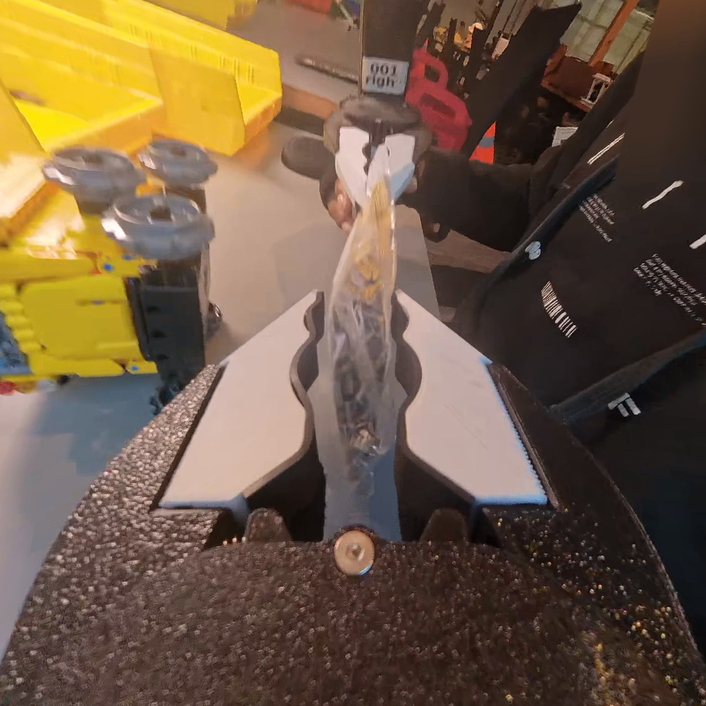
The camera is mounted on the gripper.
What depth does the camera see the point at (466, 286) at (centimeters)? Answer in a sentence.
The point at (466, 286) sits about 54.3 centimetres away.
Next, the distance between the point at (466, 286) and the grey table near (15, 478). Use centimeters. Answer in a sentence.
It comes to 52.8 centimetres.
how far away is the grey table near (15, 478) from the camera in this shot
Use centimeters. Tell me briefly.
About 18.8 centimetres from the camera.
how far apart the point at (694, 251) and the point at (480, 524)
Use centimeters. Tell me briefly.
Estimated: 21.5 centimetres.
